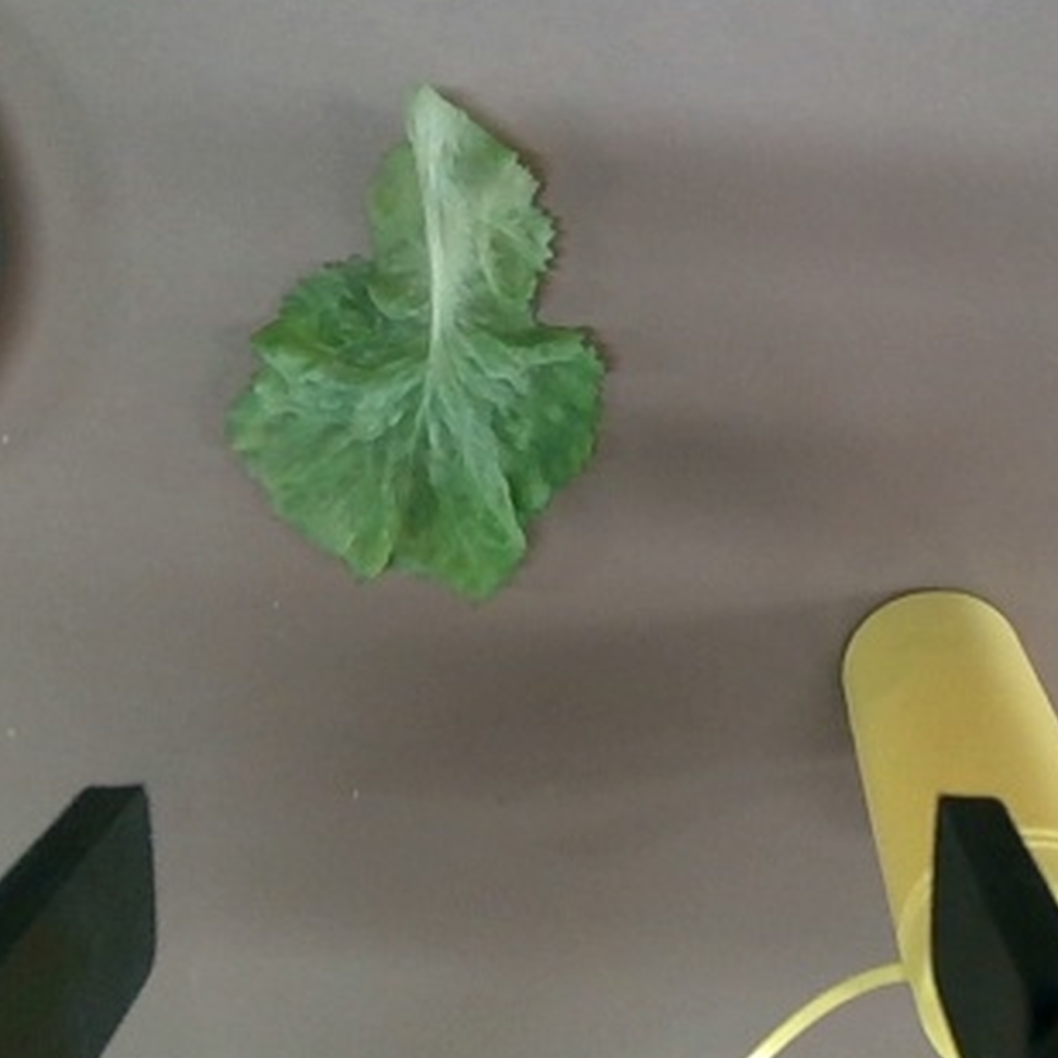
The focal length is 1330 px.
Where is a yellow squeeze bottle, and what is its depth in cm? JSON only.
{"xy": [953, 716], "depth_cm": 39.0}
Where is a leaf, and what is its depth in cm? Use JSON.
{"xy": [410, 424], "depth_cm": 44.4}
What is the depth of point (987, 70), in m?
0.423
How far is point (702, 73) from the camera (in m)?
0.427
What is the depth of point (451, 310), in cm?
43.1
